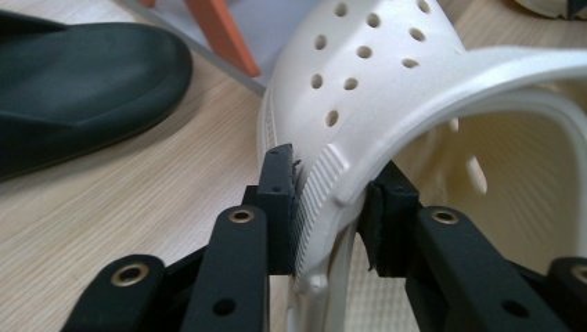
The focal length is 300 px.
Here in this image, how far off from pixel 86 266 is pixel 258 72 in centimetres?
14.6

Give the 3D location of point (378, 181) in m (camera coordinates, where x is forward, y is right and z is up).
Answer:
(0.082, 0.023, -0.004)

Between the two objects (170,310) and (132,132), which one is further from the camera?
(132,132)

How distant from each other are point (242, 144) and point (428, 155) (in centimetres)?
10.8

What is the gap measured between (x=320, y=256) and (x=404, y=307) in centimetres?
9.2

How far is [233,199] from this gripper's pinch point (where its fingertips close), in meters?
0.074

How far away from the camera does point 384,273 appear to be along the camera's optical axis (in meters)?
0.082

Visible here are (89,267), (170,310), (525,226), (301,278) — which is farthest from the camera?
(89,267)

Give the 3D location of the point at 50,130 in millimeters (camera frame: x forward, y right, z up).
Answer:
(153, -125, 18)

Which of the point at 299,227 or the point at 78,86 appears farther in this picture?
the point at 78,86

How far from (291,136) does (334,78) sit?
0.027 metres

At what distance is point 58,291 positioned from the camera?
14.0 centimetres

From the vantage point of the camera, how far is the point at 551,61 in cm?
7.2

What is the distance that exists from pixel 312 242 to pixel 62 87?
173 mm

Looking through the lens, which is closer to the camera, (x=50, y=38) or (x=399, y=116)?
(x=399, y=116)

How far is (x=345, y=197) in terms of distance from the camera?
3.09 inches

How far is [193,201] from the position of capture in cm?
16.7

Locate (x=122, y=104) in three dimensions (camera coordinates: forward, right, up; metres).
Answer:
(0.167, -0.096, 0.035)

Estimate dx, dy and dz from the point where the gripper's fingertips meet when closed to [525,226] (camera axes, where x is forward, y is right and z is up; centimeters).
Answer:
(1.3, 8.7, -2.3)

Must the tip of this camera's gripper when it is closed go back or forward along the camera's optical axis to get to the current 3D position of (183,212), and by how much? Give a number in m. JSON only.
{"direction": "forward", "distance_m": 0.052}

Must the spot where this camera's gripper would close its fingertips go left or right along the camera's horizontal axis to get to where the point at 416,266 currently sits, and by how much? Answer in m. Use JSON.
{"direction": "right", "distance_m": 0.021}

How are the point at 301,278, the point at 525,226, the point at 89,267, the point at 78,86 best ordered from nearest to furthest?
the point at 301,278
the point at 525,226
the point at 89,267
the point at 78,86

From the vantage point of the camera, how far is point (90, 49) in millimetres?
182

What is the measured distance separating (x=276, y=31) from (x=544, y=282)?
0.727 ft

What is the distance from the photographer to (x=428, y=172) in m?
0.169

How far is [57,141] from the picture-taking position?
0.156 m

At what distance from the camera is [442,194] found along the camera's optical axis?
0.168 metres
